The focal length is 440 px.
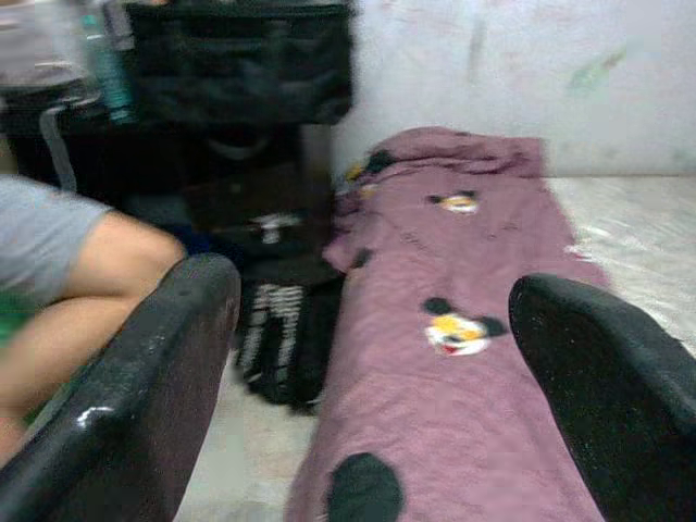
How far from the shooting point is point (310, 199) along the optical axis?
3.450 feet

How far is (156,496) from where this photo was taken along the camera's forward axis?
65 mm

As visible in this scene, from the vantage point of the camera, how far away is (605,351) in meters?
0.07

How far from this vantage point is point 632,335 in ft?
0.22

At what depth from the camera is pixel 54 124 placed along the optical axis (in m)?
0.98

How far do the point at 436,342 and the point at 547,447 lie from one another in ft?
0.70

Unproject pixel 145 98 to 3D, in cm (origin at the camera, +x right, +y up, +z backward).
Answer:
(-41.8, 32.8, -90.7)

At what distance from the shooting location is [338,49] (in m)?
0.90

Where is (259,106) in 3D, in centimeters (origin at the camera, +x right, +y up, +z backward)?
(-17.9, 30.5, -88.6)

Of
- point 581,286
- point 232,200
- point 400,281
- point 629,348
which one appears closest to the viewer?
point 629,348

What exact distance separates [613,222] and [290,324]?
2.583ft

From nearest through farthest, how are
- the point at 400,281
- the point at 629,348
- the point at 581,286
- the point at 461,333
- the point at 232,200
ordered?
the point at 629,348
the point at 581,286
the point at 461,333
the point at 400,281
the point at 232,200

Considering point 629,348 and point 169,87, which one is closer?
point 629,348

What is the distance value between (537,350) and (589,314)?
2.0 cm

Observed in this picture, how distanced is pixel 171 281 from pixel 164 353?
0.076 ft

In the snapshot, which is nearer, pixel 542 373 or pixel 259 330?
pixel 542 373

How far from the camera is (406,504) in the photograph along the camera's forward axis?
0.44 metres

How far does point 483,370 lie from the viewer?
603mm

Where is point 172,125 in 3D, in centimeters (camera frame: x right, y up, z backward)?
(-36.7, 27.6, -92.1)

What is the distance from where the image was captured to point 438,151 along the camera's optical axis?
1234 mm

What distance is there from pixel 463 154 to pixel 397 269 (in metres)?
0.55

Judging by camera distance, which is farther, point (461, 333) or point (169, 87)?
point (169, 87)

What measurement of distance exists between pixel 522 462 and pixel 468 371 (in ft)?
0.48
